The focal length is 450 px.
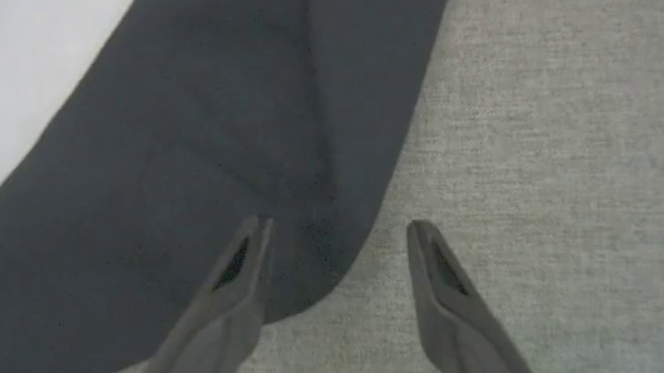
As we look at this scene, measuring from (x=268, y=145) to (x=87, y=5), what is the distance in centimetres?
8.0

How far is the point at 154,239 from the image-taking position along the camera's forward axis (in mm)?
143

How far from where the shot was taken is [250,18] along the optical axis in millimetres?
141

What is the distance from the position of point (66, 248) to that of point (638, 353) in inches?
6.72

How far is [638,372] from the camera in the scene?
0.368ft

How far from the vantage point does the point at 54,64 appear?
149mm

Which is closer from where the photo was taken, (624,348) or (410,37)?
(624,348)

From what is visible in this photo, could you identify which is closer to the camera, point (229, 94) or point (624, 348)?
point (624, 348)

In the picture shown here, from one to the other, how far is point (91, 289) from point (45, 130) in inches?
2.17

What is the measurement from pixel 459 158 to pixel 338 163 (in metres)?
0.03

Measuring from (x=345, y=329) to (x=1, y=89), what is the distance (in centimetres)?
14.2

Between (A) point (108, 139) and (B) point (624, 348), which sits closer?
(B) point (624, 348)

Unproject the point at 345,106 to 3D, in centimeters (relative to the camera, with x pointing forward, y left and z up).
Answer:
(13.5, -0.4, 2.4)

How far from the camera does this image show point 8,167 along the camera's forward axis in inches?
5.78

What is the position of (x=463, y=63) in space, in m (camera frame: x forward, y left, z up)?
(0.131, -0.038, 0.036)

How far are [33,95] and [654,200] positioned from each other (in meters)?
0.19

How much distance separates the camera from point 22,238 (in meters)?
0.14

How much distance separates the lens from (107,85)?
5.70 inches

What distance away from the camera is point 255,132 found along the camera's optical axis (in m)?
0.14

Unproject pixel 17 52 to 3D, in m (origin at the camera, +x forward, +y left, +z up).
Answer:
(0.152, 0.110, 0.047)

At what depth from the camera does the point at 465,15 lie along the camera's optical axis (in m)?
0.13
